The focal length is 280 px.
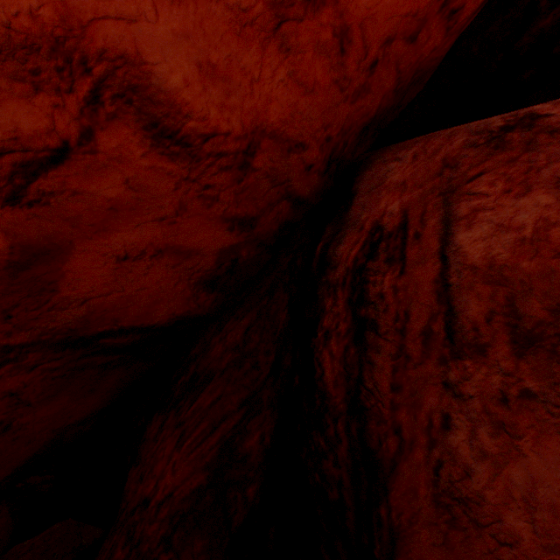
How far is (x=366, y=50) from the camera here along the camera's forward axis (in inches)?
93.8

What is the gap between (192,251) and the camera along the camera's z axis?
2.61 m

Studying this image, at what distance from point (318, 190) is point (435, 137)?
1253mm

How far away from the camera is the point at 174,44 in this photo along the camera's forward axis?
159 centimetres

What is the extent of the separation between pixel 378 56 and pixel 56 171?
8.95ft

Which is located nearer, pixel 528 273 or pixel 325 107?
pixel 528 273

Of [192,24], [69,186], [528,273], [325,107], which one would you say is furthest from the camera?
[325,107]

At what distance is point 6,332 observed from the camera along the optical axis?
2.22 m

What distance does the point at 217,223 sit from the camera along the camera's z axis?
2574 millimetres

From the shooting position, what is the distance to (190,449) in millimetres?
2350

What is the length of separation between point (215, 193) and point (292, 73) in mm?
1079

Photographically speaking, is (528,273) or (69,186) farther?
(69,186)

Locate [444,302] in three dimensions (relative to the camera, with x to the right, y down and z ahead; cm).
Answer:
(90, 12, 153)

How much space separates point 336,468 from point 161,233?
2128 mm

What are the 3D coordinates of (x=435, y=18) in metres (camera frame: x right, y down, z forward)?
(1.41, -2.36, 2.53)

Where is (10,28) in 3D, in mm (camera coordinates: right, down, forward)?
(-1217, -1134, 1263)

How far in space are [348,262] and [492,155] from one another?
1361 millimetres

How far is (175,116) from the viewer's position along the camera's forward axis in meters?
1.82

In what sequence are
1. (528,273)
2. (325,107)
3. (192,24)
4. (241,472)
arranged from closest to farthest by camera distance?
(528,273), (192,24), (241,472), (325,107)

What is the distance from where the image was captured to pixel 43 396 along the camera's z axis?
2.90 metres

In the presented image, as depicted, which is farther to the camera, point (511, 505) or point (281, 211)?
point (281, 211)

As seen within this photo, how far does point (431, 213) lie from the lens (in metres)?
2.04

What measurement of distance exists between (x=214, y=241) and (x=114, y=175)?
986 mm
